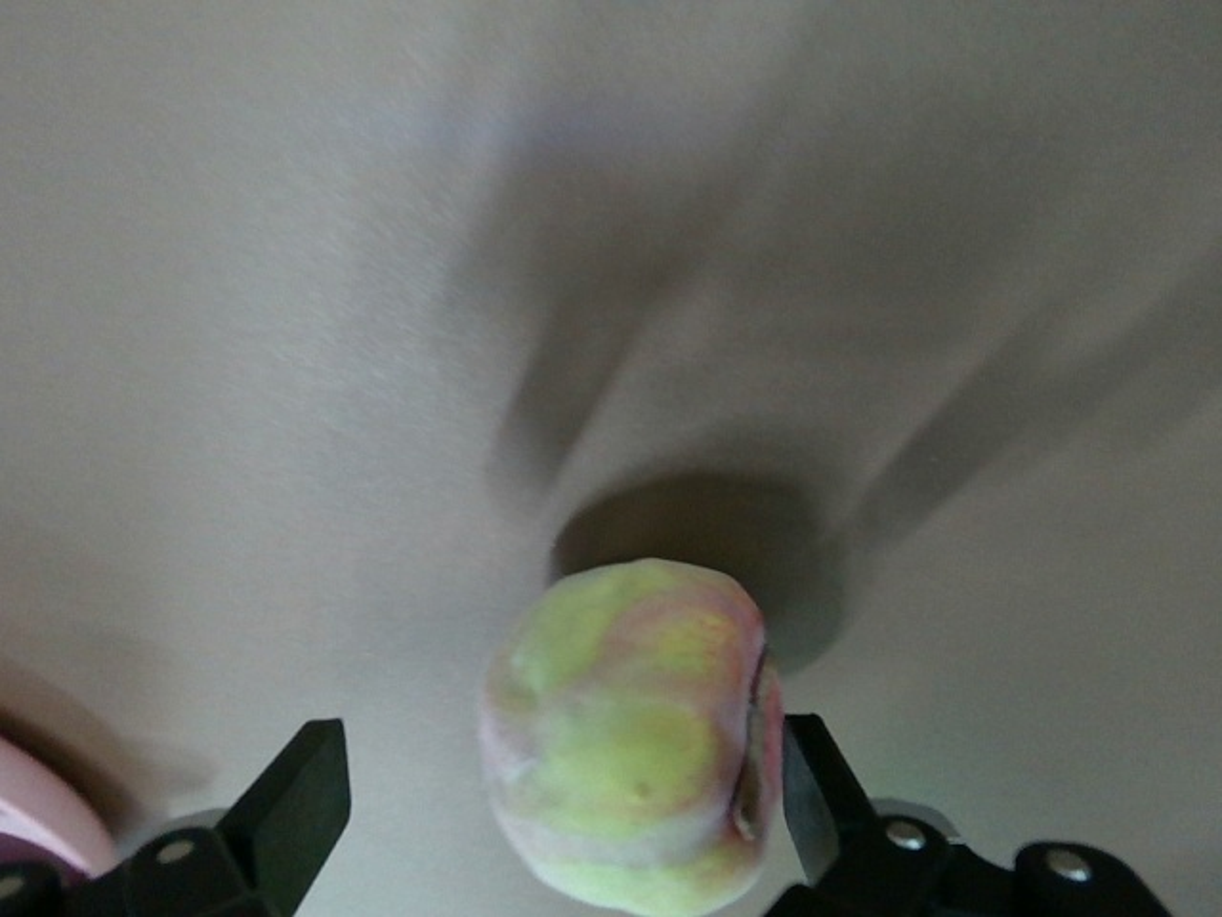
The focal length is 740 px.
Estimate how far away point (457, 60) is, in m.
0.122
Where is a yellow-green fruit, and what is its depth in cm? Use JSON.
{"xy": [631, 702], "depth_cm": 13.0}
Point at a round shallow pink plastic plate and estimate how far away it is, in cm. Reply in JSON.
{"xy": [44, 816], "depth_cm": 25.1}
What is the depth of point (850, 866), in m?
0.097
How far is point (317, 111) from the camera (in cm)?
12.7
